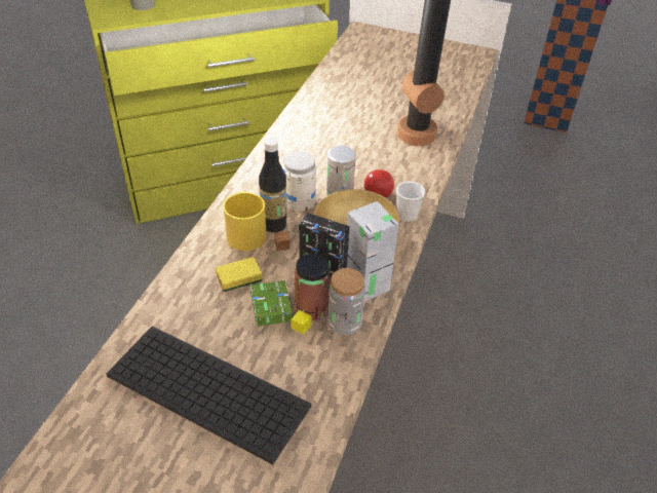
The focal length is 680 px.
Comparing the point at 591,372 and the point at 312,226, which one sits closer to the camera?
the point at 312,226

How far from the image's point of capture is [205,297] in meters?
1.40

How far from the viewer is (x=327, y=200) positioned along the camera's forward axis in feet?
5.12

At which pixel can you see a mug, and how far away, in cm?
[244,228], 145.7 cm

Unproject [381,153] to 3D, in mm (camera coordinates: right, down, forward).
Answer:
(138, -243, 1779)

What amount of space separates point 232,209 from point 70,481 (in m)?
0.65

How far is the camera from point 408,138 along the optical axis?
179.6 centimetres

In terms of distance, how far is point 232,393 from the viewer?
3.990ft

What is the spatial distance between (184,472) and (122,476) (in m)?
0.10

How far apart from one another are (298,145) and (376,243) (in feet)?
1.92

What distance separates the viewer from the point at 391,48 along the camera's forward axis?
7.184ft

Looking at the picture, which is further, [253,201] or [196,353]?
[253,201]

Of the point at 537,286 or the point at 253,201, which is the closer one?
the point at 253,201

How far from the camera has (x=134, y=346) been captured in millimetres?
1289

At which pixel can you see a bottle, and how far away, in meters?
(273, 187), 1.457 meters

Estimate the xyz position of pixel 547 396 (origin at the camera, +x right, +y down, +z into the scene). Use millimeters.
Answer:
(684, 470, 2117)

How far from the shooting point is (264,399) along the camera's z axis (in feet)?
3.97

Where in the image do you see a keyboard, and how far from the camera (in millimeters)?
[211, 393], 1215 millimeters

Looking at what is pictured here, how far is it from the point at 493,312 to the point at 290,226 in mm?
1071

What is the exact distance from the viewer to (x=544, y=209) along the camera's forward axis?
2771mm

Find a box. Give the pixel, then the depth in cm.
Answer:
(372, 247), 129.9 cm
